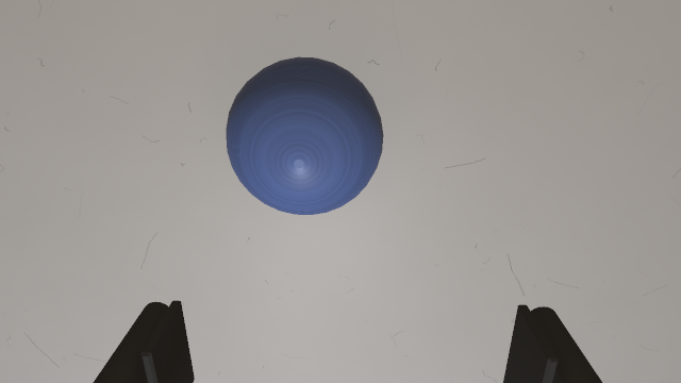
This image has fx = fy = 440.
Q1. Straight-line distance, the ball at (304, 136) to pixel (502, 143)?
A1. Close to 119 millimetres.

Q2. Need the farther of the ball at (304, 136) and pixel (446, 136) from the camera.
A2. Pixel (446, 136) is more distant.

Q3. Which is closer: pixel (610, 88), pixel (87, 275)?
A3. Pixel (610, 88) is the nearer one.

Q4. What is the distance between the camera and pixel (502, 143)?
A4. Estimated at 224 millimetres.

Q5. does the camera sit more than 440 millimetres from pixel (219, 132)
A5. Nope.

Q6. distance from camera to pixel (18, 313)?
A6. Pixel (18, 313) sits about 266 millimetres away.

